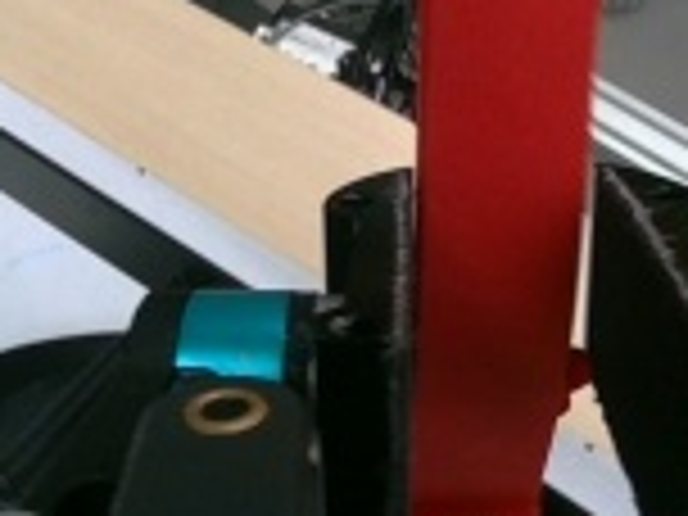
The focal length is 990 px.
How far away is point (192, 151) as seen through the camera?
1.310 feet

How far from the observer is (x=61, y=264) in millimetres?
372

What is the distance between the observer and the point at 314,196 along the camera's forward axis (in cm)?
38.2

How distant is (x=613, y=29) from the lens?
4.076ft

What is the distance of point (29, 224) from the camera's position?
381mm

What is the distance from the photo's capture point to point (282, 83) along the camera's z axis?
41.9 centimetres

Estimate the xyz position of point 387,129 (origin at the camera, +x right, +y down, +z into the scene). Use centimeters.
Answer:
(1.8, -5.3, 40.2)

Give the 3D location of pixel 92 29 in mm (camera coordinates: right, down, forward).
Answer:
(-111, -102, 442)

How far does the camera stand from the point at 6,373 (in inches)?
12.84

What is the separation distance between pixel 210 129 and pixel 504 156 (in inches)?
12.92

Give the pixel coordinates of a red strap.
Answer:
(509,15)

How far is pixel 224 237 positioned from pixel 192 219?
0.048ft

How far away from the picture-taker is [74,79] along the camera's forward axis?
42.5 centimetres
